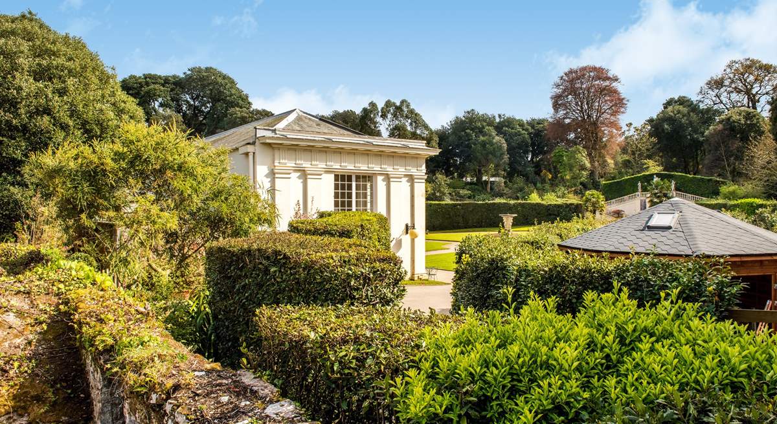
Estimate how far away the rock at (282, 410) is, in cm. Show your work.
Edges: (264, 414), (295, 405)
Physical span ≈ 17.4 cm
Span in pixels = sqrt((295 - 264)^2 + (414 - 405)^2) = 32 px
Focal length ≈ 440 px
Depth = focal length * physical span / span in pixels = 440 * 17.4 / 32 = 239.2 cm
